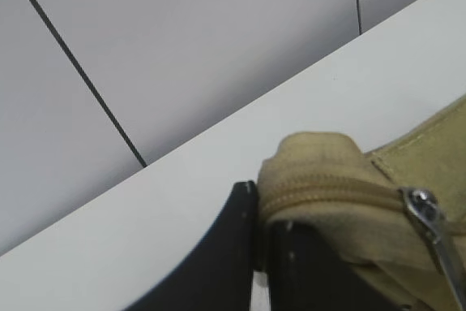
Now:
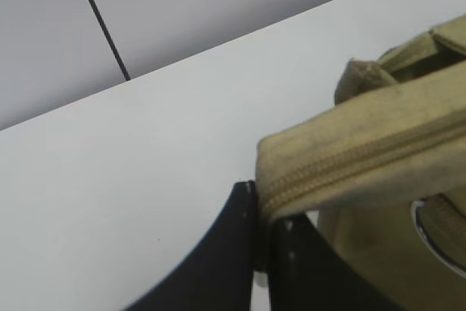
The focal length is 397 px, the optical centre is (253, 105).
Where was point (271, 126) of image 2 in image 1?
hidden
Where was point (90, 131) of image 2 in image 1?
[112, 225]
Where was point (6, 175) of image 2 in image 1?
[36, 284]
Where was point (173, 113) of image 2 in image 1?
[190, 193]
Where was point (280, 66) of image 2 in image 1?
[288, 129]
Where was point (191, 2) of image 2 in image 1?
[194, 79]
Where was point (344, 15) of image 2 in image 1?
[342, 68]
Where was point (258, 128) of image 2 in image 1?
hidden
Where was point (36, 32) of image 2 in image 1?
[50, 136]
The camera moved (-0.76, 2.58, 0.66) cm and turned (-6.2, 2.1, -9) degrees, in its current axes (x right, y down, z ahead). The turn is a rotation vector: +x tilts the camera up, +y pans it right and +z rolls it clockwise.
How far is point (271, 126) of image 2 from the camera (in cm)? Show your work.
Same point in image 1: hidden, so can't triangulate
Estimated depth ≈ 38.5 cm
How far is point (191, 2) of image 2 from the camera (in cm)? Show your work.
Same point in image 1: (194, 79)
Lens distortion: small
Without the rotation = (194, 79) rotated by (6.2, -2.1, 9) degrees = (186, 25)
Parallax in y = 25 - 2 = 23 px
Pixels from centre = 25 - 105 = -80 px
Depth = (focal length × move down - pixels from centre × move ahead) / parallax = (397 × 2.58 - (-80) × 0.66) / 23 = (1024.26 - (-52.8)) / 23 = 1077.06 / 23 = 46.8 cm
